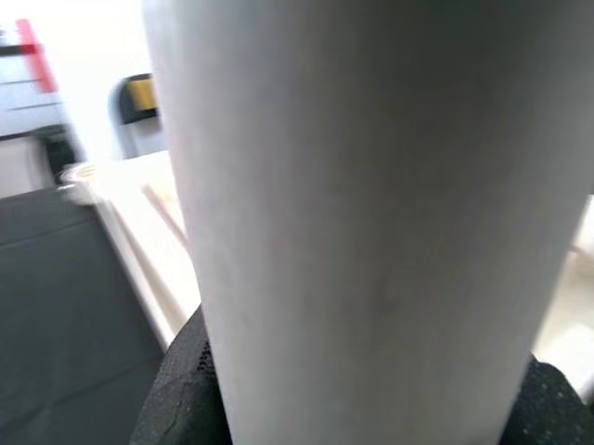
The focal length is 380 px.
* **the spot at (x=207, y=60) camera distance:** 0.04 meters.
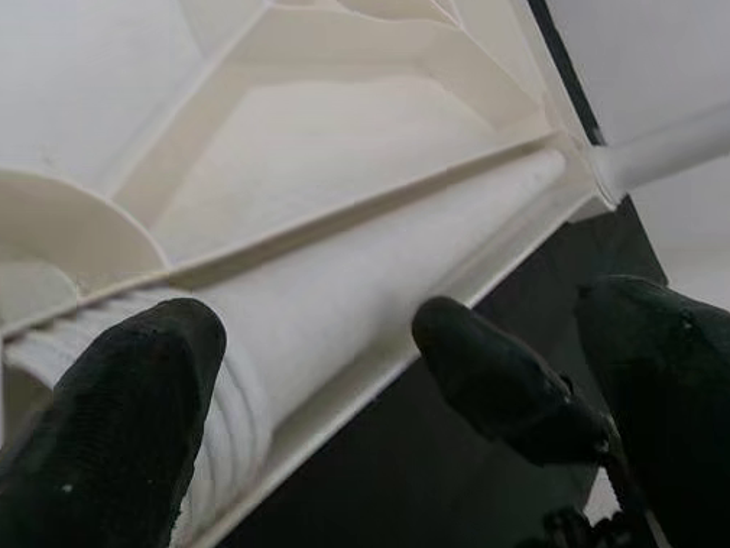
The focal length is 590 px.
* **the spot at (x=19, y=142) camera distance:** 0.14 meters.
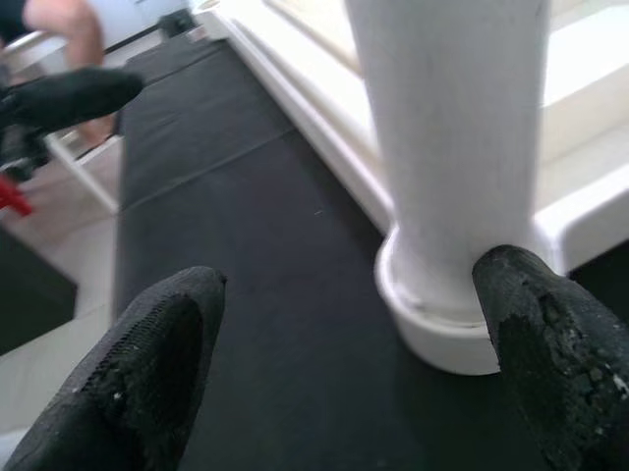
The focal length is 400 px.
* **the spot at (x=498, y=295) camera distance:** 0.08 meters.
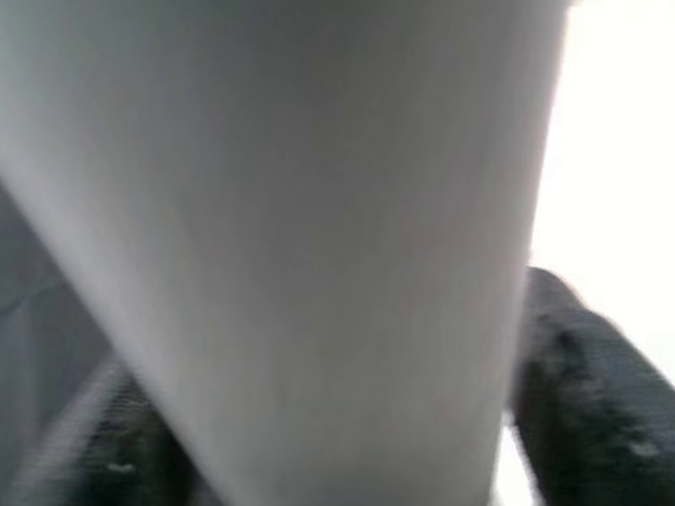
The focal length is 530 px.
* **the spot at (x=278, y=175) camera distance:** 0.04 meters.
